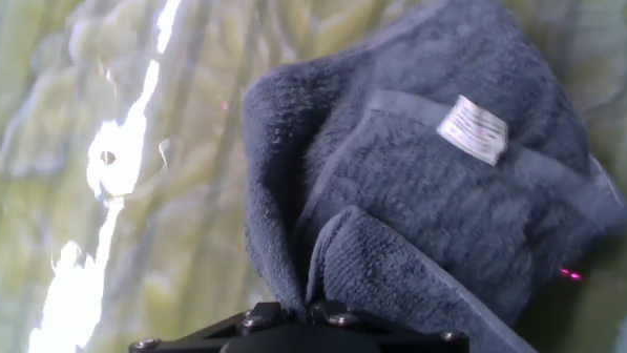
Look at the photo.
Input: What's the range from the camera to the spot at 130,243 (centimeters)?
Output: around 33.4 centimeters
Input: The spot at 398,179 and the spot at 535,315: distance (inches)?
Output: around 5.3 inches
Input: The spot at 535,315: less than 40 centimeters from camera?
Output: yes
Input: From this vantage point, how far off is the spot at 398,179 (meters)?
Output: around 0.238 meters
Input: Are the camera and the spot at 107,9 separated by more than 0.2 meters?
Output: yes
